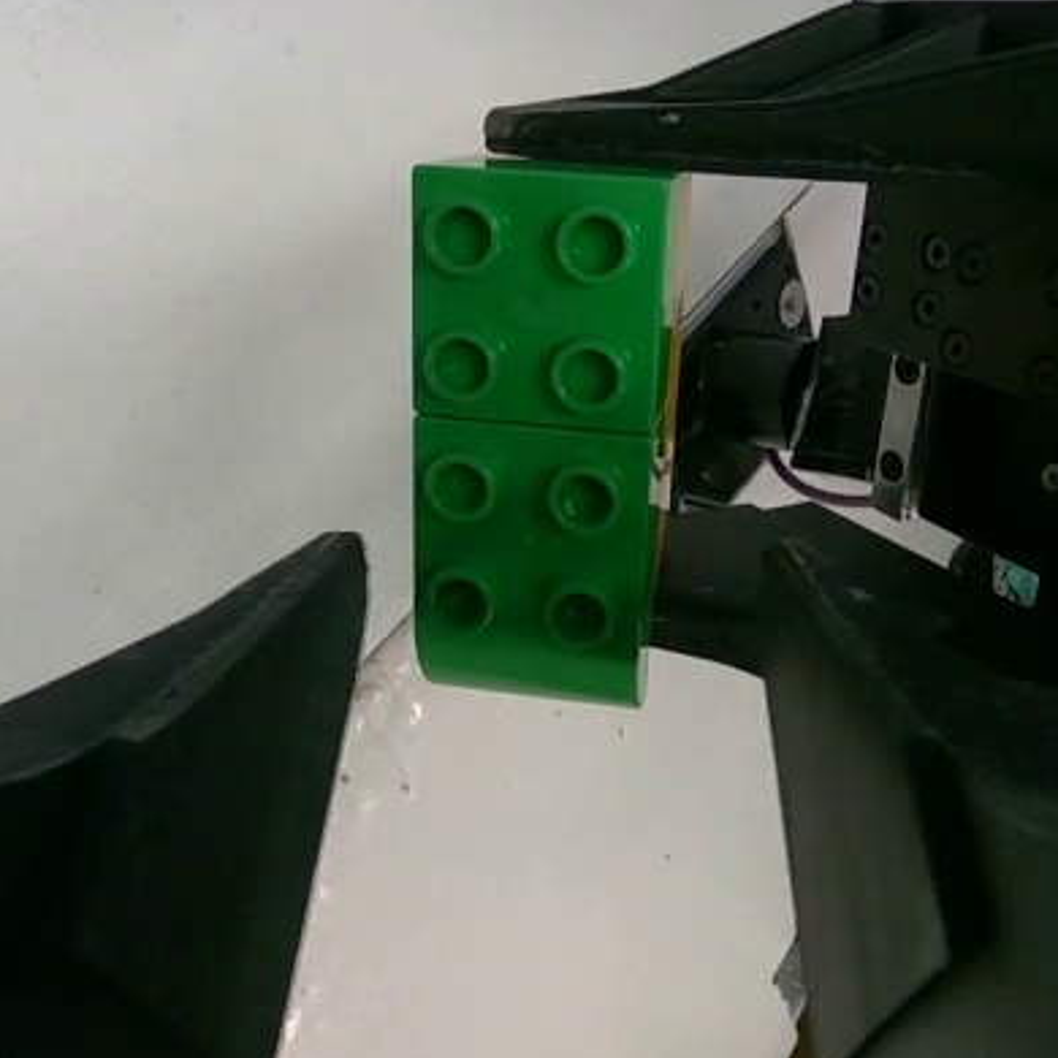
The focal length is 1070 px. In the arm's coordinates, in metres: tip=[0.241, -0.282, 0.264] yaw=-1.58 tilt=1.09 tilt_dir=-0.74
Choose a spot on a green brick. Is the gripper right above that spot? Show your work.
Green brick: pixel (546, 272)
Where the gripper would land: (554, 558)
Offset right in the image ~ -0.007 m
Offset up in the image ~ 0.040 m
Image right, in the arm's axes = (cos(yaw), sin(yaw)) = (cos(-1.58), sin(-1.58)) = (-0.009, -1.000)
Image up, in the arm's axes = (-sin(yaw), cos(yaw)) = (1.000, -0.009)
Move = offset right * image right + offset up * image up = -0.007 * (-0.009, -1.000) + 0.040 * (1.000, -0.009) = (0.040, 0.007) m
Target = tip + move = (0.241, -0.282) + (0.040, 0.007) = (0.281, -0.275) m
Distance to move = sqrt(0.040**2 + 0.007**2) = 0.041 m
Lined up (within 0.02 m)? 0.041 >= 0.02, so no
